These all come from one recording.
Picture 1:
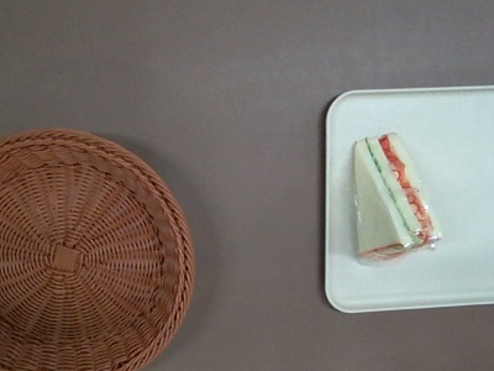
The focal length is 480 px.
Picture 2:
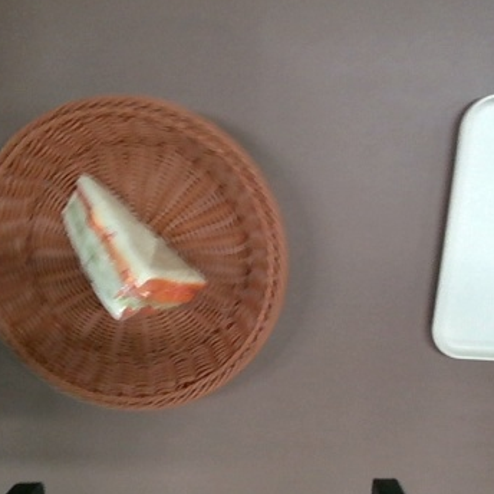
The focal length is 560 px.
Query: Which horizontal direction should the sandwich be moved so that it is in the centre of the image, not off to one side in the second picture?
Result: right
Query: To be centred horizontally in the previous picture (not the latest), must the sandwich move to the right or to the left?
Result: left
